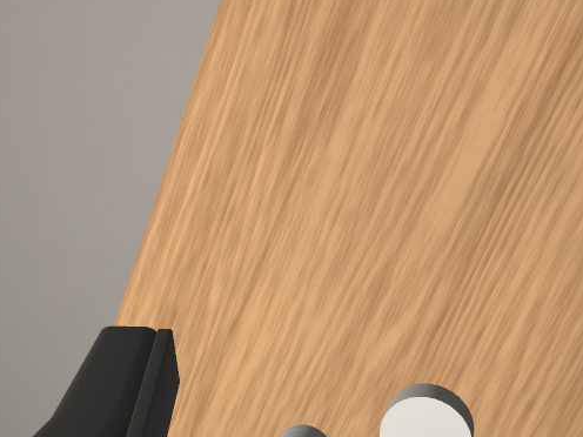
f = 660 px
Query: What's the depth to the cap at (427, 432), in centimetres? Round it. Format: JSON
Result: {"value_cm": 23}
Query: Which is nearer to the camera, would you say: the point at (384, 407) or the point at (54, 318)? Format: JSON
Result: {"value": "point at (384, 407)"}
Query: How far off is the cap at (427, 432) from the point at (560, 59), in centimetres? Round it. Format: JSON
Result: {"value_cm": 13}
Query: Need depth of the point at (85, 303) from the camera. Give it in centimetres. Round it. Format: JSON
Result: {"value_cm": 125}
